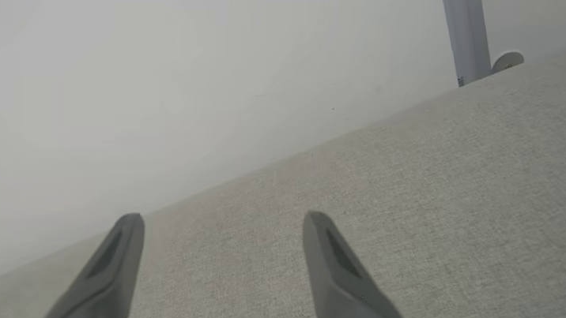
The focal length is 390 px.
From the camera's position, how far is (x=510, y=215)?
0.26 m

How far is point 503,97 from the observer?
35.1 centimetres

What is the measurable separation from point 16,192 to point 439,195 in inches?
22.24

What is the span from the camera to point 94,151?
0.52m

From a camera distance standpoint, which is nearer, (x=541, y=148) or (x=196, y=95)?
(x=541, y=148)

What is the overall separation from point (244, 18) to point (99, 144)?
0.26 metres

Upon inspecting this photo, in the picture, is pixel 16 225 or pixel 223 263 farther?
pixel 16 225

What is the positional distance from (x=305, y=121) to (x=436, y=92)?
170mm

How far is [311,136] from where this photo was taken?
549 mm

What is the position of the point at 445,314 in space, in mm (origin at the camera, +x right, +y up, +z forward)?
(86, -84, 227)

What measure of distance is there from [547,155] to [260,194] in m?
0.22

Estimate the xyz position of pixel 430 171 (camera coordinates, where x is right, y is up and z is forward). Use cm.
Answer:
(10.7, -0.9, 31.0)

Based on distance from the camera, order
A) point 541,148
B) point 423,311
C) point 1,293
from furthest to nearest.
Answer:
point 1,293 > point 541,148 > point 423,311

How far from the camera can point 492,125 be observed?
0.33 metres

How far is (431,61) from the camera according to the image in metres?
0.52

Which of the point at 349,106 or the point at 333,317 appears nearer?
the point at 333,317

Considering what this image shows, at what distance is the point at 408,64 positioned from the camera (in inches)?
20.36

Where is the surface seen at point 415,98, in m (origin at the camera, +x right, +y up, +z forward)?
(0.169, 0.079, 0.542)

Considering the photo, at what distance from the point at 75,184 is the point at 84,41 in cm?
21.8

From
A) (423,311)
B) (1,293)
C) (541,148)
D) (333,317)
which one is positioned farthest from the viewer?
(1,293)

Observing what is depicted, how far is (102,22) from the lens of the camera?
0.43 m

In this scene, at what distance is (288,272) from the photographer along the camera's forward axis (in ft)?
0.94

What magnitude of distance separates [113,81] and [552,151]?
445 millimetres
